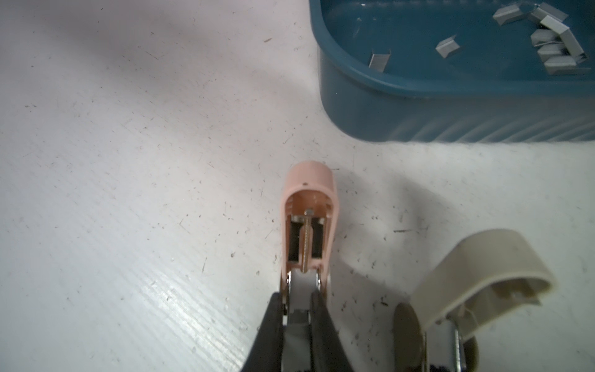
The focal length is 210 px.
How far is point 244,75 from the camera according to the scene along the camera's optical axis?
17.8 cm

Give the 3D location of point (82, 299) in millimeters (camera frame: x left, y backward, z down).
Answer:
(129, -125, 66)

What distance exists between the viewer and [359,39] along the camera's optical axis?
185 mm

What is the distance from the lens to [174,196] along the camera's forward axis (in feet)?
0.475

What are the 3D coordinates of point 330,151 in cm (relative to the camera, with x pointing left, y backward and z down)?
(-2.5, -15.4, -2.2)

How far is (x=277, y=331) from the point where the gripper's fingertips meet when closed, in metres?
0.025

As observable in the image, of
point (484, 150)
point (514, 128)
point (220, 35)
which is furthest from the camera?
point (220, 35)

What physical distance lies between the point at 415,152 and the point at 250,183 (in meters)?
0.121

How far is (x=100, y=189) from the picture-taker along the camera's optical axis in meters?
0.147

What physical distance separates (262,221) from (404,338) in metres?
0.097

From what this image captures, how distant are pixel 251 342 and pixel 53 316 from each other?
0.118m

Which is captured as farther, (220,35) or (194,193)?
(220,35)

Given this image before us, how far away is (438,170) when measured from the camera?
0.483 feet

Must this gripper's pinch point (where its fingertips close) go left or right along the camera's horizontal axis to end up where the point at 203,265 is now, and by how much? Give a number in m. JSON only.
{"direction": "left", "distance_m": 0.057}

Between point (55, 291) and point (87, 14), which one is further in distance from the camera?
point (87, 14)

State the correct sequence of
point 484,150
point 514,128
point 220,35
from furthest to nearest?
point 220,35 > point 484,150 > point 514,128

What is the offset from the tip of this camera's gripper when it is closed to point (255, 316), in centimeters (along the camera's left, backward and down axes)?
(2.3, -2.6, 2.2)

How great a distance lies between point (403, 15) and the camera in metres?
0.193

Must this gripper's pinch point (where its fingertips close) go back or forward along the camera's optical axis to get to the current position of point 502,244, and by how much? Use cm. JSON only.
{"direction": "back", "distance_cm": 2.7}

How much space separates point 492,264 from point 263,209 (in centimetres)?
11.3

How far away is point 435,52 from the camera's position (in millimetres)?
180

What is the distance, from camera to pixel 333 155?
153 millimetres

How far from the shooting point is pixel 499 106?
3.93 inches

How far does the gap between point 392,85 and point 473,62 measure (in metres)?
0.149

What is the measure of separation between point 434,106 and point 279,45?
146 millimetres

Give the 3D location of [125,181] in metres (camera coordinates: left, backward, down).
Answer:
(0.122, -0.149, -0.001)

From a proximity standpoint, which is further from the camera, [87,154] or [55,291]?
[87,154]
